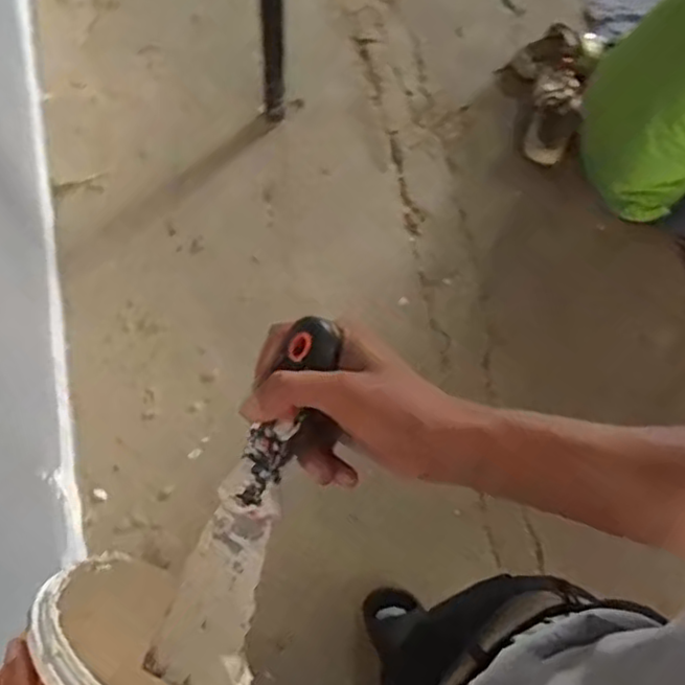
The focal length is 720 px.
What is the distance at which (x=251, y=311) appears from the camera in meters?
1.638

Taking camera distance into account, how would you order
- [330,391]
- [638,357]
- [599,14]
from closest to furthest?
1. [330,391]
2. [638,357]
3. [599,14]

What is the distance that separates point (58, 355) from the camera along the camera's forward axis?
1.442 m

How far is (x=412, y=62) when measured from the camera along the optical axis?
1973mm

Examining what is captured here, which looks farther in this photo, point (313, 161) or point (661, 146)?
point (313, 161)

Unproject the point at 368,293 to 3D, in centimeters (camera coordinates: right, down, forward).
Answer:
(6.1, -11.5, 168.2)

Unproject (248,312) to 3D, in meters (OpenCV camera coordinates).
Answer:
(-0.216, -0.069, 1.638)

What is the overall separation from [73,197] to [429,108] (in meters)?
0.915

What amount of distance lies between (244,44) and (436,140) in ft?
1.762

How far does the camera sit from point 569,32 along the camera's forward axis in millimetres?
1846

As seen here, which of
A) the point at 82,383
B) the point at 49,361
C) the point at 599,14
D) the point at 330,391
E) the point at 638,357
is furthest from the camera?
the point at 599,14

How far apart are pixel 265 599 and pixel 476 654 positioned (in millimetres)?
910

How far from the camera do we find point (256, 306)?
64.62 inches

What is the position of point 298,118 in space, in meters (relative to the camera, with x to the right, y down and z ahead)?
(-0.111, -0.567, 1.812)

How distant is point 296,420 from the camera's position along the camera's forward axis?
0.385 m

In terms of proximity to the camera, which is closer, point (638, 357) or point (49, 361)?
point (49, 361)

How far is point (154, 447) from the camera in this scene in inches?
59.13

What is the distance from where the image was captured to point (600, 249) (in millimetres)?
1707

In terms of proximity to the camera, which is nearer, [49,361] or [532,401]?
[49,361]

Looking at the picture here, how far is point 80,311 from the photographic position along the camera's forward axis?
1.565 m

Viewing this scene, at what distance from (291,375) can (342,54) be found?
182.1cm

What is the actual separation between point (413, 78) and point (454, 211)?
17.57 inches
